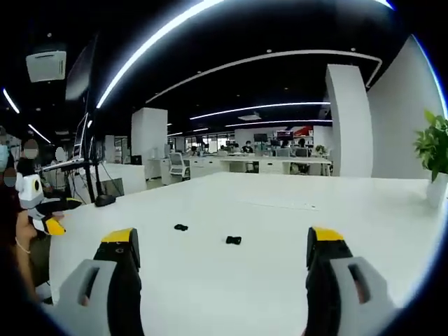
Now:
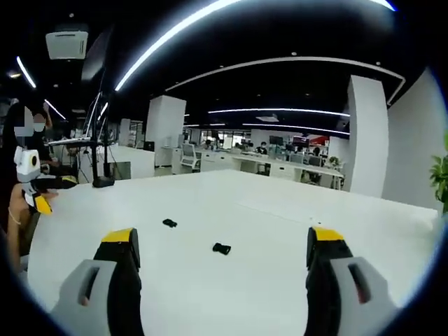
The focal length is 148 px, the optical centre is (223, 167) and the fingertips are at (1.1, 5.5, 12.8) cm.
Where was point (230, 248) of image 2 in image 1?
[240, 239]
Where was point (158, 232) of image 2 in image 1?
[172, 237]
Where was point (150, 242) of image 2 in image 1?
[168, 246]
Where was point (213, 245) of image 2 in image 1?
[225, 238]
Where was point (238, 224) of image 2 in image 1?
[242, 218]
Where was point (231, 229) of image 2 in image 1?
[237, 223]
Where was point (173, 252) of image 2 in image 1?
[191, 251]
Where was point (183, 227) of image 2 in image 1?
[194, 228]
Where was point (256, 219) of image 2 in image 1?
[257, 212]
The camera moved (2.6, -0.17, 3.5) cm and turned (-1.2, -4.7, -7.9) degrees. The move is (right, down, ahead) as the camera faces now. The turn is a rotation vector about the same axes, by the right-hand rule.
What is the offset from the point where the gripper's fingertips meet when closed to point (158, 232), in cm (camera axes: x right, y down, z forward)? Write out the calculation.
Same point in image 1: (172, 237)
Lens distortion: too large to triangulate
Estimated depth ≈ 25.7 cm
Right of the camera ≈ -13.1 cm
Down from the camera ≈ 13.2 cm
From the fingertips = (right, down, depth) - fingertips = (-13.1, 13.2, 25.7) - (1.1, 5.5, 12.8) = (-14.2, 7.7, 12.9) cm
Between the fingers? no
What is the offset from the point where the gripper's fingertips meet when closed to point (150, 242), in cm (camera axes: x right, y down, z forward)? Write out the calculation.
Same point in image 1: (168, 246)
Lens distortion: too large to triangulate
Estimated depth ≈ 22.0 cm
Right of the camera ≈ -13.4 cm
Down from the camera ≈ 13.7 cm
From the fingertips = (right, down, depth) - fingertips = (-13.4, 13.7, 22.0) - (1.1, 5.5, 12.8) = (-14.5, 8.2, 9.2) cm
Between the fingers? no
